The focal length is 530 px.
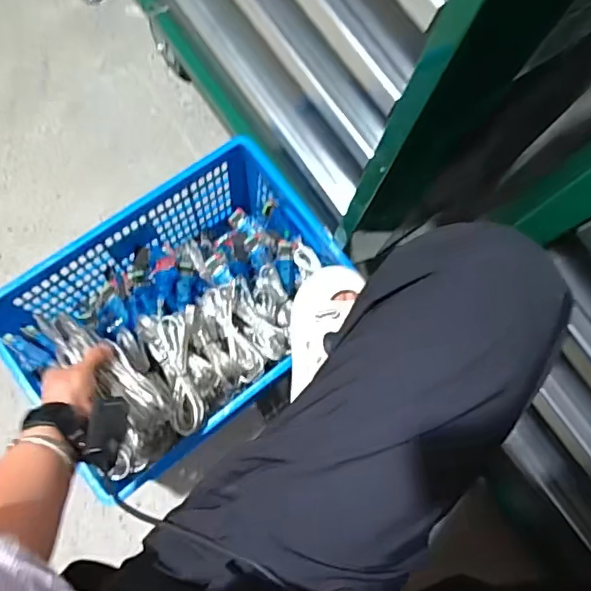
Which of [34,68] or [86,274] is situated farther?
[34,68]

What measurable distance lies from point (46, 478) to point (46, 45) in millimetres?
1050

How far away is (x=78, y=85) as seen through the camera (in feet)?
3.718

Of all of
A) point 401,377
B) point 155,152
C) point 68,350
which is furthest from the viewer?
point 155,152

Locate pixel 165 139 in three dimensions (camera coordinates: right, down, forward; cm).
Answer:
(-27.5, -33.0, 112.4)

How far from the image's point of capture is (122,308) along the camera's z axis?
0.777 m

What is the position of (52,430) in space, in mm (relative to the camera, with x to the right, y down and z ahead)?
(-220, 123, 482)

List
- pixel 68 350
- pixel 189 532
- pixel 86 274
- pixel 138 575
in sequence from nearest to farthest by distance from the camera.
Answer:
1. pixel 189 532
2. pixel 138 575
3. pixel 68 350
4. pixel 86 274

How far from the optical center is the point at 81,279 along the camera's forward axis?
872 millimetres

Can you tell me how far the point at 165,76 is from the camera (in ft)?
3.767

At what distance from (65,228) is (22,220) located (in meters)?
0.082

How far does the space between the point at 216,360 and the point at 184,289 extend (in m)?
0.125

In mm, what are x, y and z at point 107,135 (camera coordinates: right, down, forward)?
(-396, -337, 1117)

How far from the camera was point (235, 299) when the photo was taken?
0.806 m

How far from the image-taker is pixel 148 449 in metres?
0.761

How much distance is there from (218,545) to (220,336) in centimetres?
42.5

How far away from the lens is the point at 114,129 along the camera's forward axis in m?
1.124

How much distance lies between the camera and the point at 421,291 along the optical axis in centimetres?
36.8

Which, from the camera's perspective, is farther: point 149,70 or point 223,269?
point 149,70

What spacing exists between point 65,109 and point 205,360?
2.278 ft

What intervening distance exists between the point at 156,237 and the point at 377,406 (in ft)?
2.124

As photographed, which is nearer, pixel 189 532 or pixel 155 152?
pixel 189 532

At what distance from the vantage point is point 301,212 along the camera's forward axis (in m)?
0.837
